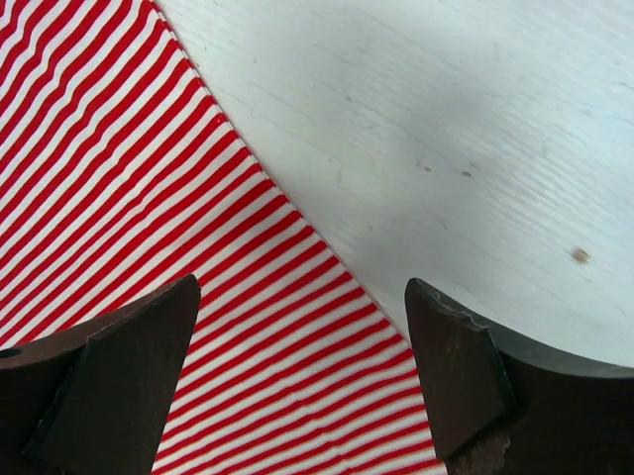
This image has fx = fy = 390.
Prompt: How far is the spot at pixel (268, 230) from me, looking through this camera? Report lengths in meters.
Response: Around 0.186 m.

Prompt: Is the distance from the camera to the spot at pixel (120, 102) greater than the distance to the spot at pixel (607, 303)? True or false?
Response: True.

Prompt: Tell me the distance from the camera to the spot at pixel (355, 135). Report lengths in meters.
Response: Around 0.164 m.

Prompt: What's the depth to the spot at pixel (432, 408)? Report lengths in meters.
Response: Around 0.116 m.

